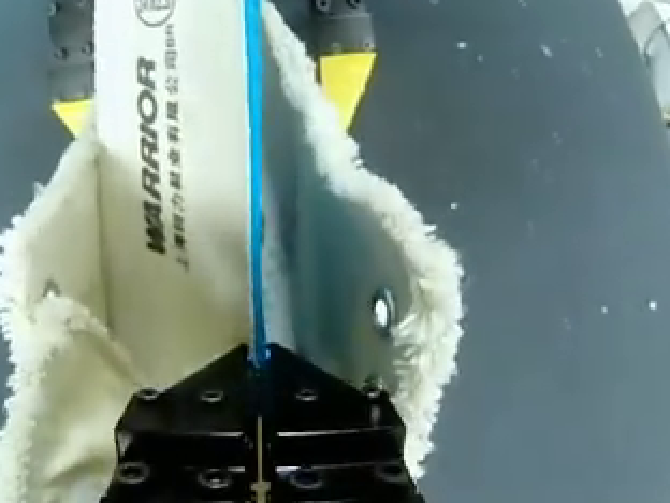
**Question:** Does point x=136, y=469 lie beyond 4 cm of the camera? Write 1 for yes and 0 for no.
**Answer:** 1

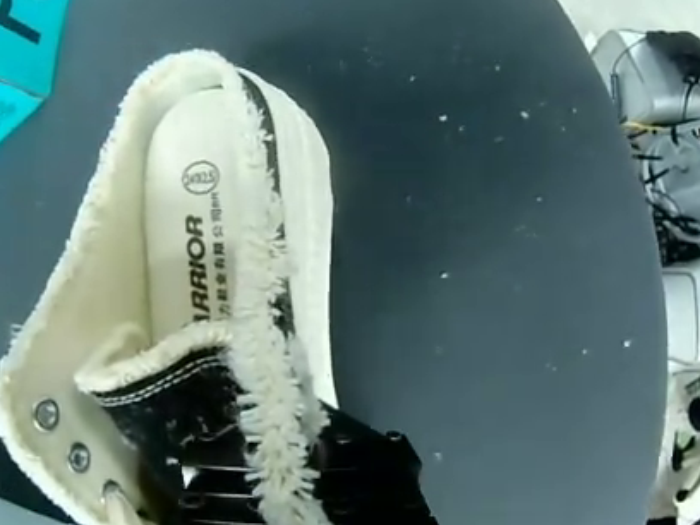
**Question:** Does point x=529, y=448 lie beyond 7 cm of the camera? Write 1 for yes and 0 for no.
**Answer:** 1

